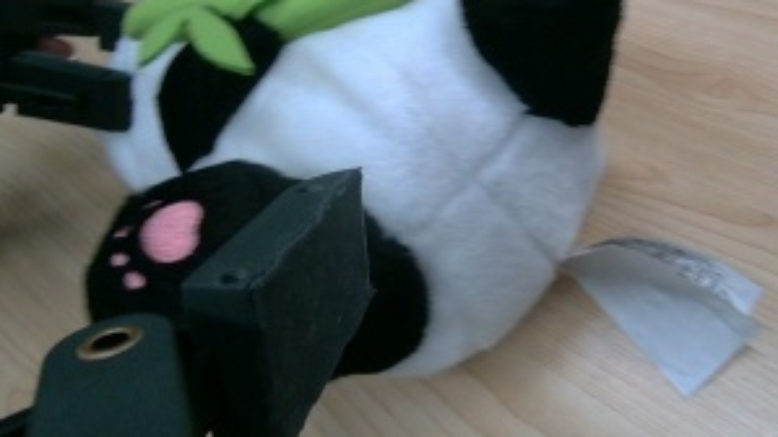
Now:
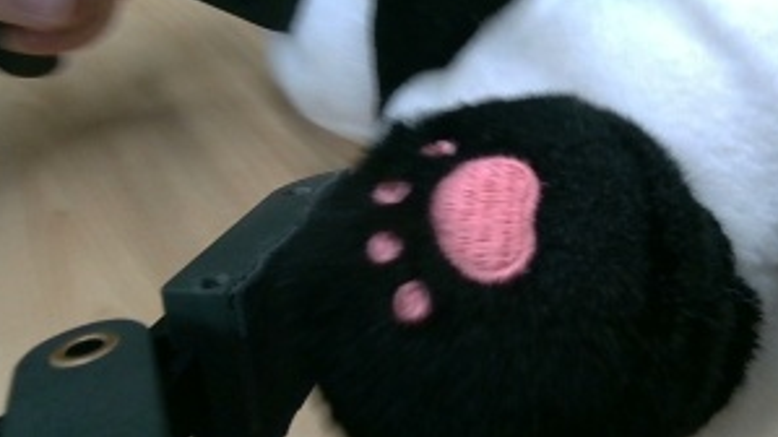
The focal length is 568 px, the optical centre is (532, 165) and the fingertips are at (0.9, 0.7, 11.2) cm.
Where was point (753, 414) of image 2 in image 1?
[462, 329]
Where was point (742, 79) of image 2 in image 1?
[370, 123]
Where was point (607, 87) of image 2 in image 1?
[293, 144]
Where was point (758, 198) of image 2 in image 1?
[393, 191]
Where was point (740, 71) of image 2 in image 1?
[368, 118]
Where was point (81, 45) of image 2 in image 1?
out of view
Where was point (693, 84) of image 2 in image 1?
[342, 132]
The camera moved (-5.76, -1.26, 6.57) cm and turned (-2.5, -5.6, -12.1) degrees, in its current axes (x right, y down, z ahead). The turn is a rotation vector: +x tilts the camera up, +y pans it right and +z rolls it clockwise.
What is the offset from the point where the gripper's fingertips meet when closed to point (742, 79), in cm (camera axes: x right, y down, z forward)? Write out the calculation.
Match in image 1: (370, 123)
Lens distortion: small
Corrected for the turn = (370, 123) rotated by (2.5, 5.6, 12.1) degrees = (442, 73)
Disparity in x = 442 - 742 = -300 px
Pixels from centre = 442 - 532 = -90 px
Depth = (focal length × move right - pixels from centre × move ahead) / disparity = (568 × (-5.76) - (-90) × 6.57) / (-300) = (-3271.68 - (-591.3)) / (-300) = -2680.38 / (-300) = 8.9 cm
Right of the camera = (x - centre x) × depth / focal length = (742 - 532) × 8.9 / 568 = 3.3 cm
Down from the camera = (y - centre y) × depth / focal length = (79 - 165) × 8.9 / 568 = -1.3 cm
From the fingertips = (right, down, depth) - fingertips = (3.3, -1.3, 8.9) - (0.9, 0.7, 11.2) = (2.4, -2.0, -2.3) cm
Between the fingers? no
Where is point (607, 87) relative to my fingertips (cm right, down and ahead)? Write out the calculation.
Match in image 1: (293, 144)
Lens distortion: small
Corrected for the turn = (293, 144) rotated by (2.5, 5.6, 12.1) degrees = (367, 78)
Disparity in x = 367 - 607 = -240 px
Pixels from centre = 367 - 532 = -165 px
Depth = (focal length × move right - pixels from centre × move ahead) / disparity = (568 × (-5.76) - (-165) × 6.57) / (-240) = (-3271.68 - (-1084.05)) / (-240) = -2187.63 / (-240) = 9.1 cm
Right of the camera = (x - centre x) × depth / focal length = (607 - 532) × 9.1 / 568 = 1.2 cm
Down from the camera = (y - centre y) × depth / focal length = (87 - 165) × 9.1 / 568 = -1.2 cm
From the fingertips = (right, down, depth) - fingertips = (1.2, -1.2, 9.1) - (0.9, 0.7, 11.2) = (0.3, -1.9, -2.1) cm
Between the fingers? no
